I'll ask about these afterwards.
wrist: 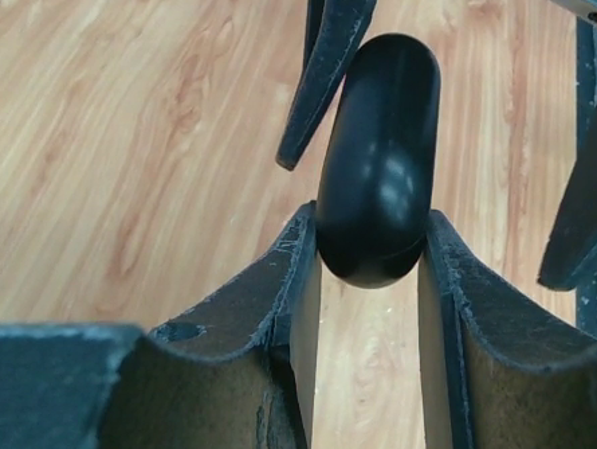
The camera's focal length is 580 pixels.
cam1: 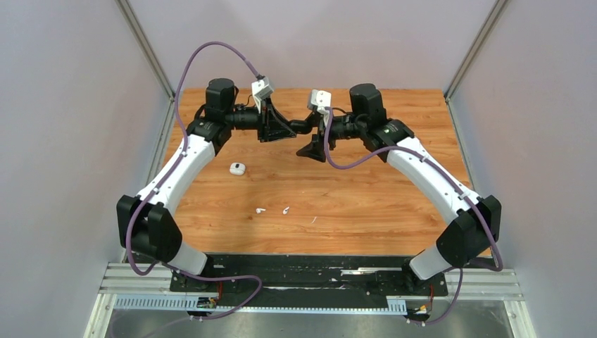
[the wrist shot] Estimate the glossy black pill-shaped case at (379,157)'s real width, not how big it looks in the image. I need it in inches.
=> 0.9
